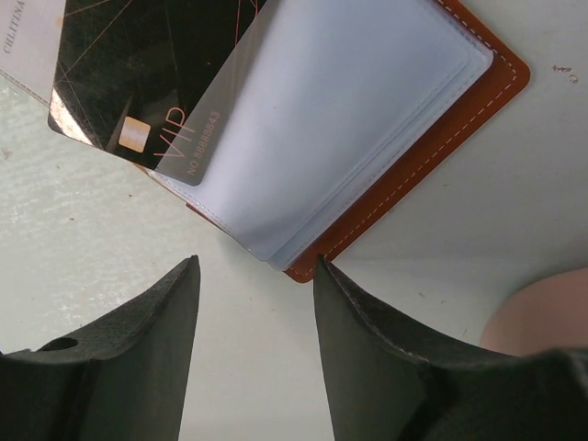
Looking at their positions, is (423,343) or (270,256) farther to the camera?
(270,256)

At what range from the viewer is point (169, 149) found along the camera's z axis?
5.15 inches

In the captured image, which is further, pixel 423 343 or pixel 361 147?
pixel 361 147

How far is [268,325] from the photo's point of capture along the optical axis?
0.18 meters

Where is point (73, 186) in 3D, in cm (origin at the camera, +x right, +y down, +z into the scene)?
(-9.1, -1.4, 15.6)

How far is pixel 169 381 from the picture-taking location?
0.09m

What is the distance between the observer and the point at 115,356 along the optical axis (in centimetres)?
6.0

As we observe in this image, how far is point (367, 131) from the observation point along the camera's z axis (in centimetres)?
12.2

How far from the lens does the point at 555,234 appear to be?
0.14 m

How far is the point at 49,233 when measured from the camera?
0.17m

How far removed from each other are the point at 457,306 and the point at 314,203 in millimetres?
75

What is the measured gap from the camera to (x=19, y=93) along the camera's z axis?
13.9cm

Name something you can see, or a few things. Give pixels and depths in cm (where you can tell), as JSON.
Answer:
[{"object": "black VIP card", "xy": [134, 65], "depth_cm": 11.7}, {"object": "pink tray", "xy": [583, 303], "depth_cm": 13.0}, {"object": "clear sleeve", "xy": [344, 120]}, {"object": "pale card", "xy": [14, 38], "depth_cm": 11.8}]

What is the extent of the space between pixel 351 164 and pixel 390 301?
6.7cm

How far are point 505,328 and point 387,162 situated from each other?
75mm

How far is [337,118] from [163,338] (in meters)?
0.08

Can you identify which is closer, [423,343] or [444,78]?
[423,343]

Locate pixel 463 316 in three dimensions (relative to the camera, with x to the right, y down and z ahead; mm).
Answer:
(67, 39, 165)
